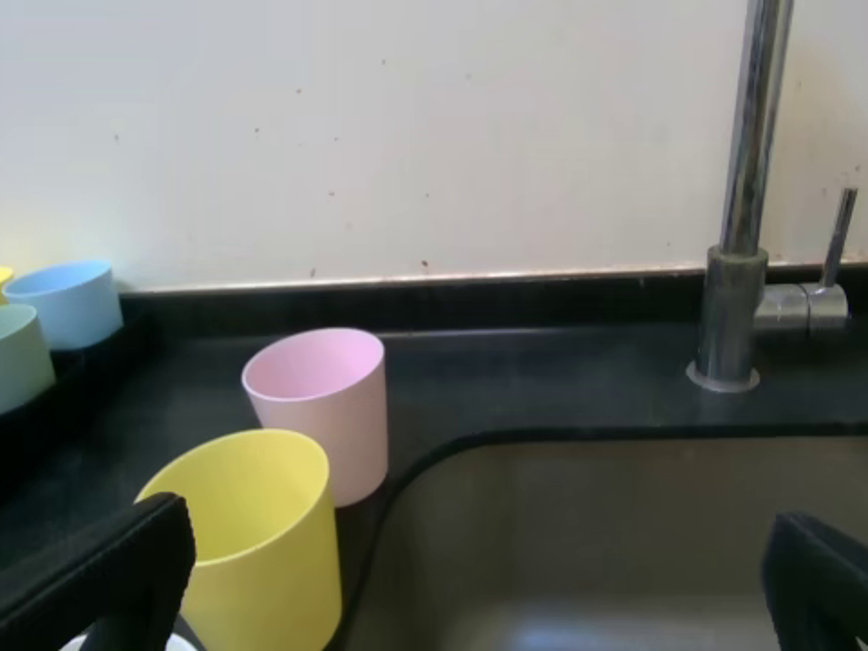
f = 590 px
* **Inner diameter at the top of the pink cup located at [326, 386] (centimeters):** 6.8
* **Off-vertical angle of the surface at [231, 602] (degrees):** 1
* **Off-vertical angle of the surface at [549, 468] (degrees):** 47
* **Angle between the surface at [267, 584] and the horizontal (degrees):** 89
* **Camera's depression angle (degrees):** 27
